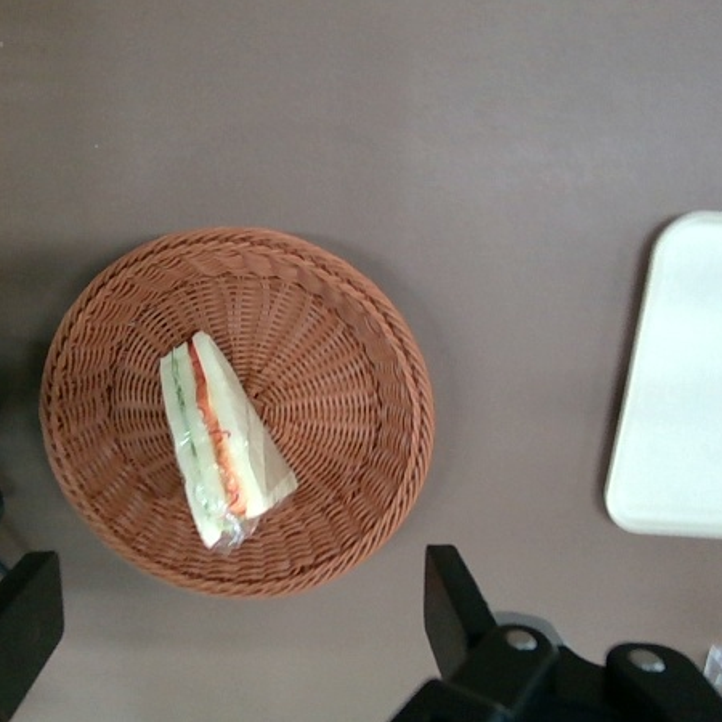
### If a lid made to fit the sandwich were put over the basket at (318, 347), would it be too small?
yes

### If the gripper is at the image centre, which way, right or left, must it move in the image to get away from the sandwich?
right

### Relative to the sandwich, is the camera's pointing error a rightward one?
yes

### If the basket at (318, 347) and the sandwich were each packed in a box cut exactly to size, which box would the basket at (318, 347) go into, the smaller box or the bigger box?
the bigger box

